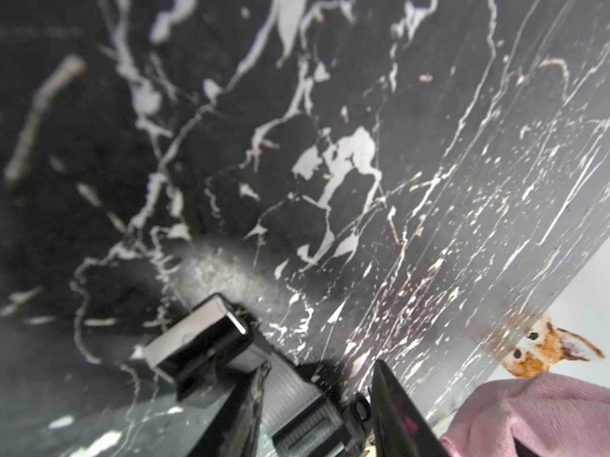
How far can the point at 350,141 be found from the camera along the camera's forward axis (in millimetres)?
63

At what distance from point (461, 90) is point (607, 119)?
0.14 m

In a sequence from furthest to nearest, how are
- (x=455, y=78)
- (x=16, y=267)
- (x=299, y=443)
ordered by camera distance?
(x=299, y=443), (x=455, y=78), (x=16, y=267)

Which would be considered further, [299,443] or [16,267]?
[299,443]

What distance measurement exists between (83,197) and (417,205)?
88mm

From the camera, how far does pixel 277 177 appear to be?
59 mm

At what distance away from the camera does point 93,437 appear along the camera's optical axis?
7.7cm

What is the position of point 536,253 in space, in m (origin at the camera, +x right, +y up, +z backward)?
(0.195, -0.020, -0.215)

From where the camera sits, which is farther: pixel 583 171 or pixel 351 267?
pixel 583 171

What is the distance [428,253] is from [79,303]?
11.7 centimetres

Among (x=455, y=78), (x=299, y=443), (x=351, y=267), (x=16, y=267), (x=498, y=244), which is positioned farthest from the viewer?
(x=498, y=244)

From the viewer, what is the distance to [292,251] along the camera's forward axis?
0.07 meters

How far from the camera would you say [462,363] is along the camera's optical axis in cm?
32.5

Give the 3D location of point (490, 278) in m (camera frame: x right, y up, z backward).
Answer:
(0.136, -0.034, -0.189)

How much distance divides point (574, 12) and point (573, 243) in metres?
0.29

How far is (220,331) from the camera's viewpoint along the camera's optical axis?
7.0 cm

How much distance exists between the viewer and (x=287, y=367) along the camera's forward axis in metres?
0.10

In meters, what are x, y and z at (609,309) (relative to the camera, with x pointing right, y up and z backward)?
(0.528, -0.131, -0.437)

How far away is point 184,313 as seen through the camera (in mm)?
65

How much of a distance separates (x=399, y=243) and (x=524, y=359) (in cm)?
64.0

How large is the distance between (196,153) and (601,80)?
0.17 meters

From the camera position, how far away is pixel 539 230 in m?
0.18
